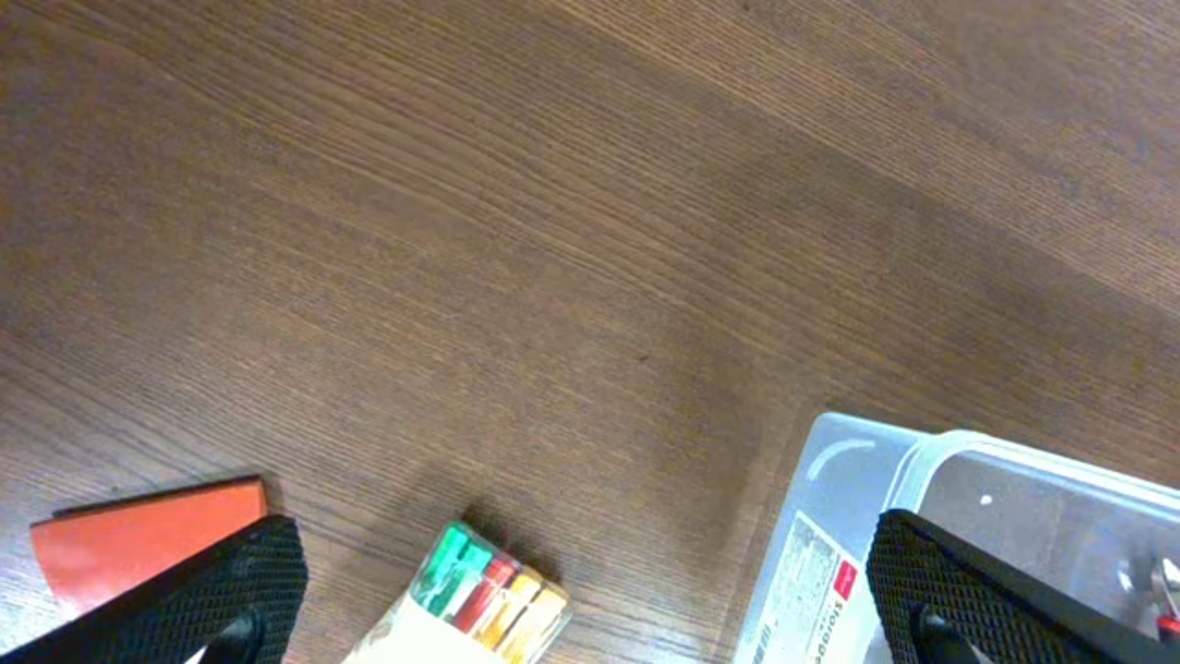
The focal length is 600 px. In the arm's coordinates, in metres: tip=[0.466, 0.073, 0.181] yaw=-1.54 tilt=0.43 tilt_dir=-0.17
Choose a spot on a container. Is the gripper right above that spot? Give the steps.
Container: at (1075, 522)
Where the gripper would land: (552, 389)
Offset right in the image ~ 0.279 m
Offset up in the image ~ -0.072 m
Image right, in the arm's axes = (cos(yaw), sin(yaw)) = (cos(-1.54), sin(-1.54)) = (0.031, -1.000)
Image up, in the arm's axes = (-sin(yaw), cos(yaw)) = (1.000, 0.031)
Move = offset right * image right + offset up * image up = 0.279 * (0.031, -1.000) + (-0.072) * (1.000, 0.031) = (-0.063, -0.281) m
New position = tip + move = (0.466, 0.073) + (-0.063, -0.281) = (0.403, -0.208) m
Distance to move = sqrt((-0.063)**2 + (-0.281)**2) = 0.288 m
Lined up (within 0.02 m)? 0.288 >= 0.02, so no
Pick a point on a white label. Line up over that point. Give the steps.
White label: at (804, 633)
Where the gripper would land: (552, 389)
Offset right in the image ~ 0.097 m
Offset up in the image ~ -0.087 m
Image right, in the arm's axes = (cos(yaw), sin(yaw)) = (cos(-1.54), sin(-1.54)) = (0.031, -1.000)
Image up, in the arm's axes = (-sin(yaw), cos(yaw)) = (1.000, 0.031)
Move = offset right * image right + offset up * image up = 0.097 * (0.031, -1.000) + (-0.087) * (1.000, 0.031) = (-0.084, -0.100) m
New position = tip + move = (0.466, 0.073) + (-0.084, -0.100) = (0.382, -0.027) m
Distance to move = sqrt((-0.084)**2 + (-0.100)**2) = 0.131 m
Lined up before moving (within 0.02 m)? 0.131 >= 0.02, so no
